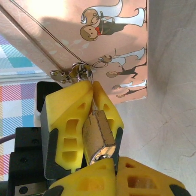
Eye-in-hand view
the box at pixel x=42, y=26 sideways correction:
42 millimetres to the left
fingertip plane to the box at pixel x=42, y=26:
37 millimetres
